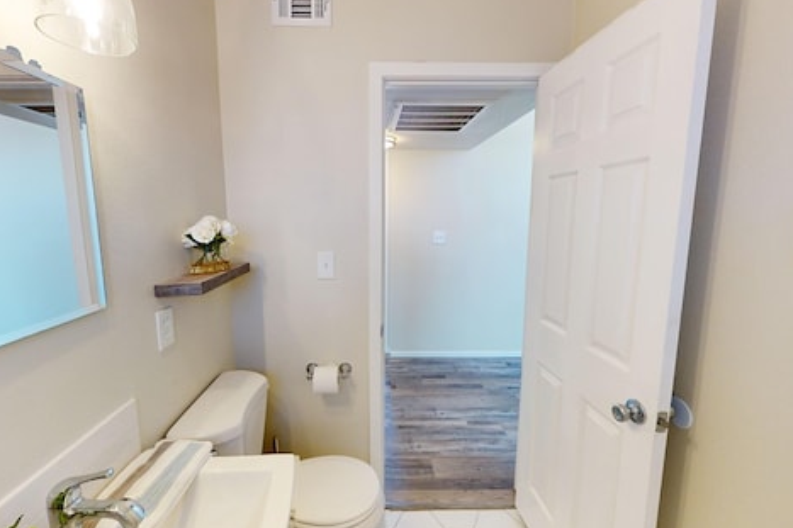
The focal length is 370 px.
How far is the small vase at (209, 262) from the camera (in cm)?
130.3
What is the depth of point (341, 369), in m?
1.664
